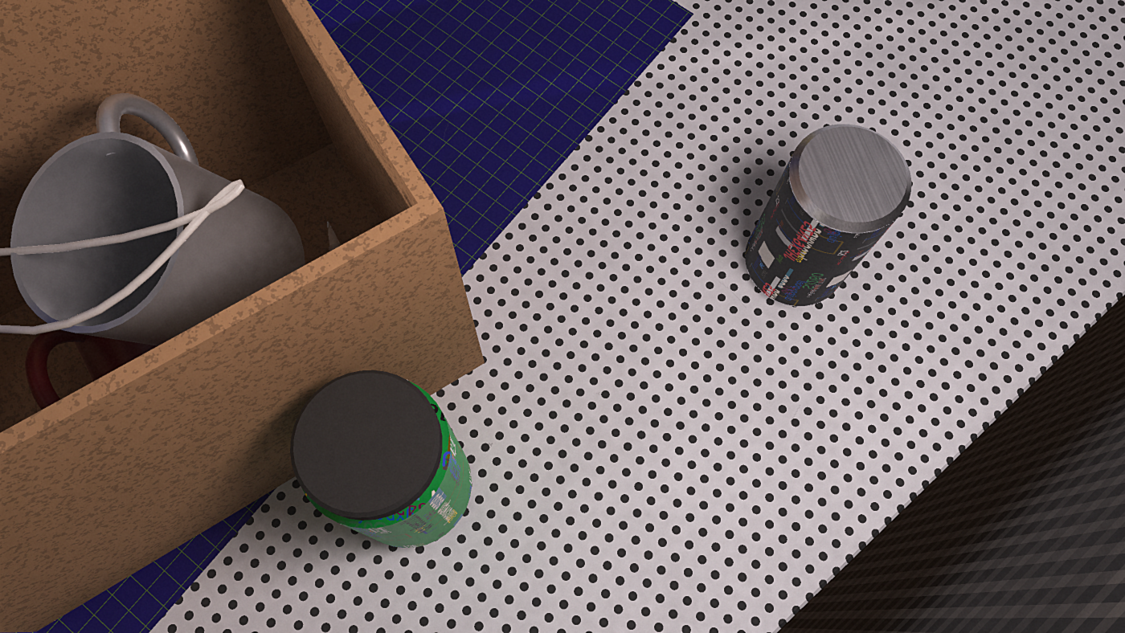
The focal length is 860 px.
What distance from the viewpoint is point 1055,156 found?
60.7 cm

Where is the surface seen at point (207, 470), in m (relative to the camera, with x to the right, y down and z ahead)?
(-0.180, 0.078, 0.437)

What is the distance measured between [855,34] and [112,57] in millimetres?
494

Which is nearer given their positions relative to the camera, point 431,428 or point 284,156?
point 431,428

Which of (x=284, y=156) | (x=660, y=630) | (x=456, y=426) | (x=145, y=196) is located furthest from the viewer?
(x=284, y=156)

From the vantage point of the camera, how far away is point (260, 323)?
33.9cm

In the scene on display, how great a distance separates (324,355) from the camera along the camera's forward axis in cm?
40.0

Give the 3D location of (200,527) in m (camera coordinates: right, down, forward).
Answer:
(-0.212, 0.124, 0.506)

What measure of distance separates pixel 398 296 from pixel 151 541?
0.221 meters

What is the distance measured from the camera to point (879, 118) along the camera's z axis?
0.616m

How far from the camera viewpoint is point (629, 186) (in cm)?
59.6

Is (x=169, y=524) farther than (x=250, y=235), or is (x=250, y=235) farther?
(x=169, y=524)

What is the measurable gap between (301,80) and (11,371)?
0.851 ft

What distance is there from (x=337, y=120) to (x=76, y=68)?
0.418 feet

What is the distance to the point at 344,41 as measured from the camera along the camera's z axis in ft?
2.075

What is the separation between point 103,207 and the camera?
0.429 meters

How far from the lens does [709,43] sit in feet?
2.084
